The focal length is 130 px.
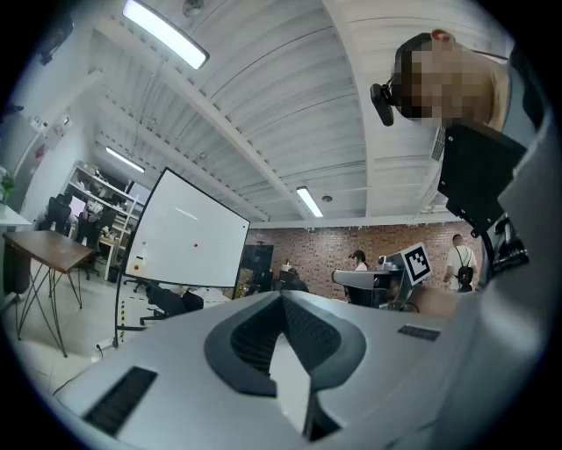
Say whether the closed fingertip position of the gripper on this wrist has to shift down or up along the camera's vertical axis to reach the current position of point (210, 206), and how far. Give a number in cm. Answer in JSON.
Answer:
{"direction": "up", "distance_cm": 23.1}

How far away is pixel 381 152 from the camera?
1.826 m

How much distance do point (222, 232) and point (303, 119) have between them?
194.1cm

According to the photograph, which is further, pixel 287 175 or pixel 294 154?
pixel 287 175

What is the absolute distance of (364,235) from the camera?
3349 mm

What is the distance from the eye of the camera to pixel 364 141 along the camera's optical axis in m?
1.638

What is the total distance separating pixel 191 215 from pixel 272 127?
175.6 cm

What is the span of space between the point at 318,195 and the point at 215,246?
9.317 ft

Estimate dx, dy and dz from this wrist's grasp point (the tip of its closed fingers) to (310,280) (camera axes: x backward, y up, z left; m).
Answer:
(-3.470, -1.653, -0.790)

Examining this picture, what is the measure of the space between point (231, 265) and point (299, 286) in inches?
44.61

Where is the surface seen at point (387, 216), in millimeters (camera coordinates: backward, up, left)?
(-3227, 143, -3020)

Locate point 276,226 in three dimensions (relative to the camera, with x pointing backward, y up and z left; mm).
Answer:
(-4879, -173, 241)

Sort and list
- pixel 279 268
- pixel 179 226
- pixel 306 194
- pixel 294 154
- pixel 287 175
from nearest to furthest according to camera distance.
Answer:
pixel 179 226, pixel 294 154, pixel 306 194, pixel 287 175, pixel 279 268

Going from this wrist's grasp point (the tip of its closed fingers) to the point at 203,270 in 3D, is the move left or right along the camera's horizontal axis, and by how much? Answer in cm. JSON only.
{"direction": "left", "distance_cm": 86.9}

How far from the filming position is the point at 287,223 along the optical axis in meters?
4.690

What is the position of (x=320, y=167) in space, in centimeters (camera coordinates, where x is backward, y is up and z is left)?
(-250.8, 109.6, -77.2)

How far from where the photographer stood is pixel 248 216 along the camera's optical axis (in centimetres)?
533.8

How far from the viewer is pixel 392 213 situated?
3254 millimetres

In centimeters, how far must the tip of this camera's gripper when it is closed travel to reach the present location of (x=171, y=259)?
137.5

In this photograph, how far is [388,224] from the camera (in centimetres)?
312.9

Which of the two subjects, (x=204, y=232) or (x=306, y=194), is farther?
(x=306, y=194)

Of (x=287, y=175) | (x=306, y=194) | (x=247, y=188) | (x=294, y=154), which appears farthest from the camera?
(x=247, y=188)

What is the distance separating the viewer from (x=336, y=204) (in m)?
3.674

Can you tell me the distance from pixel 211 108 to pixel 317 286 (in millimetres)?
4498

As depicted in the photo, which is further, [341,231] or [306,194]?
[341,231]

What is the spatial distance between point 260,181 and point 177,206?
7.947 ft

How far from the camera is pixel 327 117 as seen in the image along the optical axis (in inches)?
60.79
